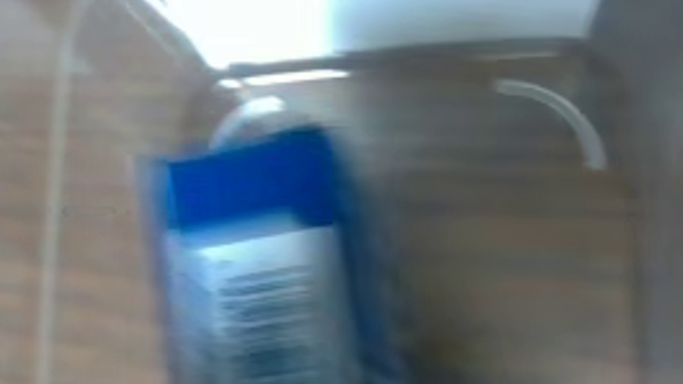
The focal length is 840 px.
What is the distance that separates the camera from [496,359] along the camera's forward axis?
0.690 feet

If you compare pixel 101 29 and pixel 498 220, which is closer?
pixel 101 29

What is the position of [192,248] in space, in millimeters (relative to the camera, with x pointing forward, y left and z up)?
(150, 27, -10)

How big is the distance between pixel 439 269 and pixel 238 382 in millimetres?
84

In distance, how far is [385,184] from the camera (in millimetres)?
223

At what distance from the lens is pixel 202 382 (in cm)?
14.5

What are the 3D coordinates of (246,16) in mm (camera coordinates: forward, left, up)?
(204, 23, 41)

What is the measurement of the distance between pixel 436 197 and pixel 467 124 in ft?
0.064

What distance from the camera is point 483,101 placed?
0.225m

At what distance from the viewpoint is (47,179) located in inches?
6.11

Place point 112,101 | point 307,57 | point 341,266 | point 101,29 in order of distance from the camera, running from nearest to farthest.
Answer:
1. point 341,266
2. point 101,29
3. point 112,101
4. point 307,57

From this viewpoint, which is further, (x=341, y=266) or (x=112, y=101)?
(x=112, y=101)

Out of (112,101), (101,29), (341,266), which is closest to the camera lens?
(341,266)

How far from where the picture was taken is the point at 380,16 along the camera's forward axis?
0.699 feet

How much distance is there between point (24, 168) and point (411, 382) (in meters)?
0.111

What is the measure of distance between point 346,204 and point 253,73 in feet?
0.280

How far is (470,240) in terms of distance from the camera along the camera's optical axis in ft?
0.714

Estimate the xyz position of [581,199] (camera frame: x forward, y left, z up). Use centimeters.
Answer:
(21.6, -5.5, -0.3)

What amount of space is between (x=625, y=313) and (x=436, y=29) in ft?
0.265

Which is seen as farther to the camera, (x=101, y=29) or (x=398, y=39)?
(x=398, y=39)

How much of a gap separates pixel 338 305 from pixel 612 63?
0.108m

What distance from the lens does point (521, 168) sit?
0.220 m

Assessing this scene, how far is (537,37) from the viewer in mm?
223
